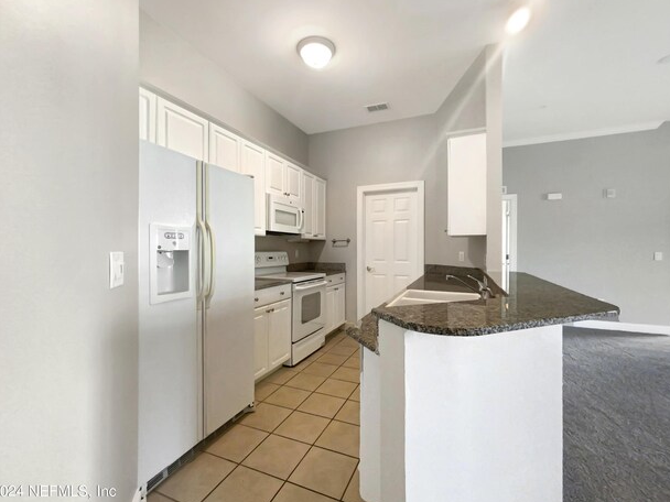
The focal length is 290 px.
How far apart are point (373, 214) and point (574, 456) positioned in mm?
3153

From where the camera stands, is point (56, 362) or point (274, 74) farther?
point (274, 74)

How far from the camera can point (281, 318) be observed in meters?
2.78

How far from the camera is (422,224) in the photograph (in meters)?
3.90

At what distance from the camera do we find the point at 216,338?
1.86 m

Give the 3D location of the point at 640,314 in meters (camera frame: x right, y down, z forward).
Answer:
(4.30, 0.89, 4.18)

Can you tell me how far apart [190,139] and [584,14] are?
123 inches

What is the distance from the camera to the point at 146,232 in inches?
56.8

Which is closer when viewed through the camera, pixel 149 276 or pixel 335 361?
pixel 149 276

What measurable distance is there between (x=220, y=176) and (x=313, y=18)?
1.47m

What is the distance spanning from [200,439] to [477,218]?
2.70 m

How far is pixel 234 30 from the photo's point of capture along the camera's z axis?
2.36 meters

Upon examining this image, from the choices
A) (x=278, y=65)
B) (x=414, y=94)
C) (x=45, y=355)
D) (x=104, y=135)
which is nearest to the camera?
(x=45, y=355)

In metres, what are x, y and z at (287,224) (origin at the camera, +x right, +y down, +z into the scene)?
(-0.56, -0.32, 3.42)

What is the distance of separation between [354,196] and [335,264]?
3.41ft

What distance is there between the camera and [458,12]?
2187 mm

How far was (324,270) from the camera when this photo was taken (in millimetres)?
4373

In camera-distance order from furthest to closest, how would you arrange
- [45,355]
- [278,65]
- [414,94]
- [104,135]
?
[414,94] > [278,65] > [104,135] > [45,355]

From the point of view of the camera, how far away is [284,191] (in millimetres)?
3459

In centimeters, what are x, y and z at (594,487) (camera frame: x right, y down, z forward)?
(133, 121, 152)

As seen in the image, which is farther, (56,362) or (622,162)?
(622,162)

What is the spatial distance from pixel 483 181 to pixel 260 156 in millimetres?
2192

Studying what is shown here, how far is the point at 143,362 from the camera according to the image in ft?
4.66
